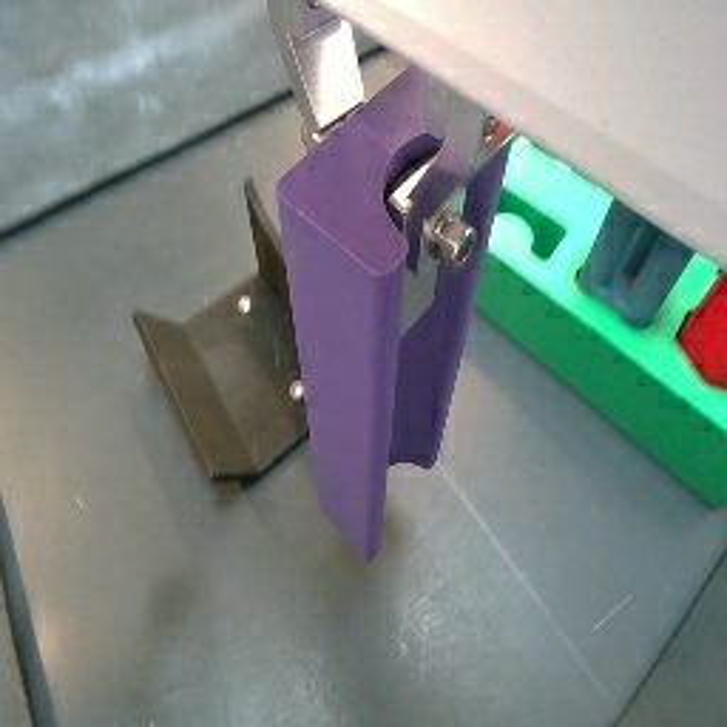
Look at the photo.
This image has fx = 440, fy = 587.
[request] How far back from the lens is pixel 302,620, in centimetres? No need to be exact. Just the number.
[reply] 26
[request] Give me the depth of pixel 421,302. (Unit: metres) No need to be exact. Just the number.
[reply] 0.15
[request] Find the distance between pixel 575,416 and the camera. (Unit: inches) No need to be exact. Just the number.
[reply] 13
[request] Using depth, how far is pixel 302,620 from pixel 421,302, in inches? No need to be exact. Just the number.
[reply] 7
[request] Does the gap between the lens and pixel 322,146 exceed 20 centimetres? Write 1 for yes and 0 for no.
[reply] 0
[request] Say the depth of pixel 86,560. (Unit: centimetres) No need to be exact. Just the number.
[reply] 27
